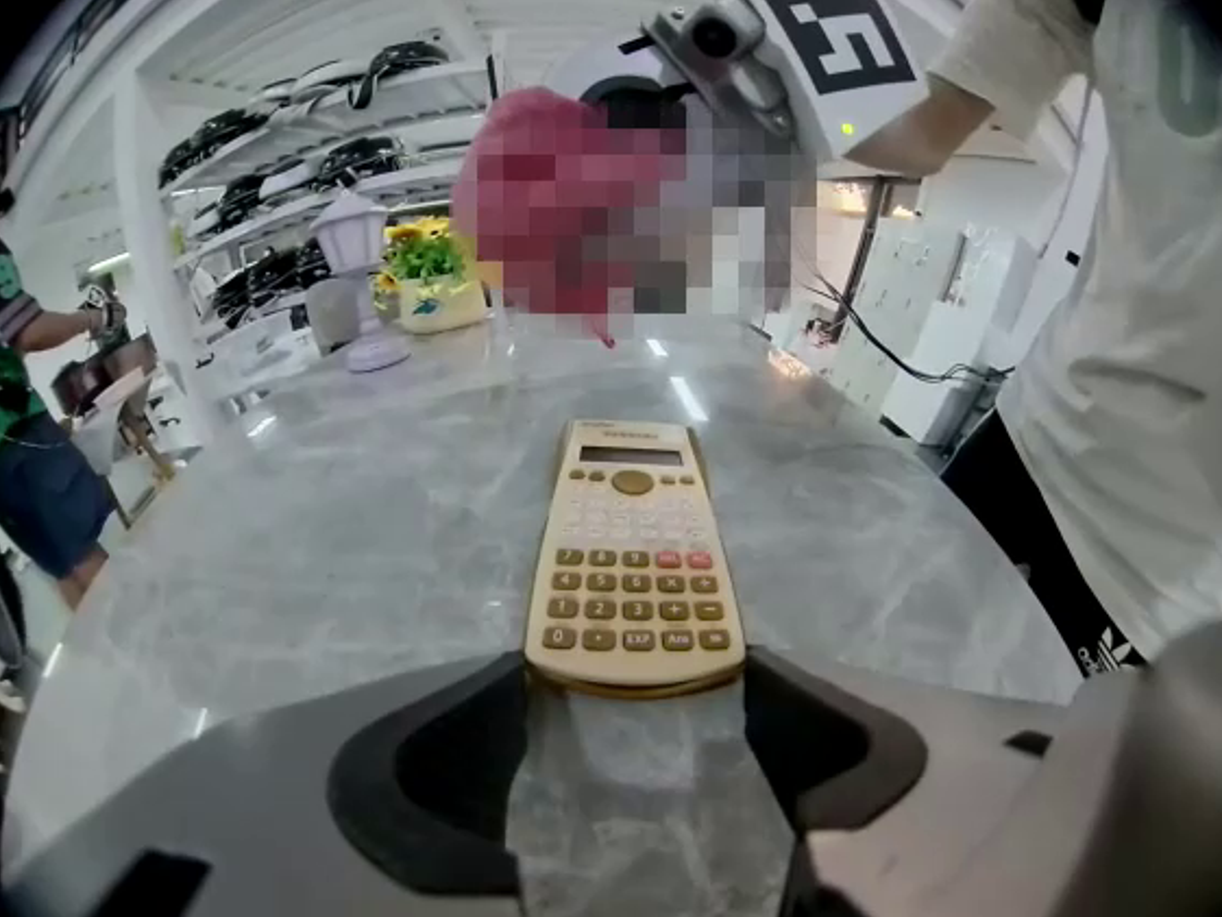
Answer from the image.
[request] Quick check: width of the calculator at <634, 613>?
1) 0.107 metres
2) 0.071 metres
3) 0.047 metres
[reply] 2
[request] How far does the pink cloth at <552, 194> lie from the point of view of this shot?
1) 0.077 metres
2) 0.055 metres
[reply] 1
